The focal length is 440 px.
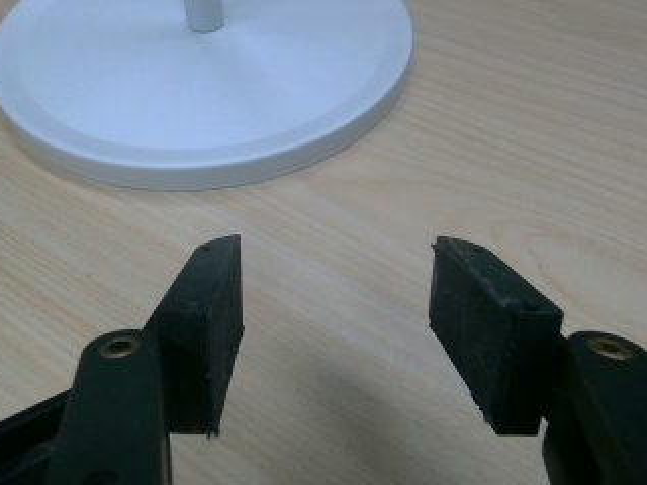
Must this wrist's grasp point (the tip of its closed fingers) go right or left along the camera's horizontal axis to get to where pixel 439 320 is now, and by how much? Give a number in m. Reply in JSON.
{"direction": "right", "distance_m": 0.022}

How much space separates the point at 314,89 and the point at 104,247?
109 millimetres

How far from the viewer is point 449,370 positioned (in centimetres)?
13.7

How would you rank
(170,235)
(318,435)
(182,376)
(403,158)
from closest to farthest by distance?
(182,376)
(318,435)
(170,235)
(403,158)

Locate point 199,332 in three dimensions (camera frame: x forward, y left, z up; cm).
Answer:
(6.7, 1.9, -1.4)

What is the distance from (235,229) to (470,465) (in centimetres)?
10.7

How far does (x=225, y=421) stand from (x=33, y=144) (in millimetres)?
140

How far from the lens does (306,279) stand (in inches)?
6.01

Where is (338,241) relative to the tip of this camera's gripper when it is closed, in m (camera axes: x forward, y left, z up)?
(0.050, -0.003, 0.007)

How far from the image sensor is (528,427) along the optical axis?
7.6cm

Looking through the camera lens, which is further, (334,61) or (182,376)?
(334,61)

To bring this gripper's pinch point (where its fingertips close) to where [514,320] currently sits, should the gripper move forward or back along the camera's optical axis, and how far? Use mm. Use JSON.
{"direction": "back", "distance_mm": 43}

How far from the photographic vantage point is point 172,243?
15.8cm

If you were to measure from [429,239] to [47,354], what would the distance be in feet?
0.442

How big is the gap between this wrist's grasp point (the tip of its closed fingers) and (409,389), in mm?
49

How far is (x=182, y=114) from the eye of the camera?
0.601ft

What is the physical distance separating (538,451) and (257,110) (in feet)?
0.514

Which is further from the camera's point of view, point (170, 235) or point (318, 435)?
point (170, 235)

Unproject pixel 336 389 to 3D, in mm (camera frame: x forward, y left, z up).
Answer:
(132, -4, -44)

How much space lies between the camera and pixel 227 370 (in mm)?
81

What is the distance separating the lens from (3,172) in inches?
6.85

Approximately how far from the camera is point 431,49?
233 mm

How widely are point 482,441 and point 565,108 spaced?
16.1cm

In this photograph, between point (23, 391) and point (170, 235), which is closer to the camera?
point (23, 391)

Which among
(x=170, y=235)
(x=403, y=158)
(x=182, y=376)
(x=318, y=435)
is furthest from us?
(x=403, y=158)

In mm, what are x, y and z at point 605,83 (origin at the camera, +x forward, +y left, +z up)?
(222, -139, 78)

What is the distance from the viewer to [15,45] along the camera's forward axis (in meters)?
0.205
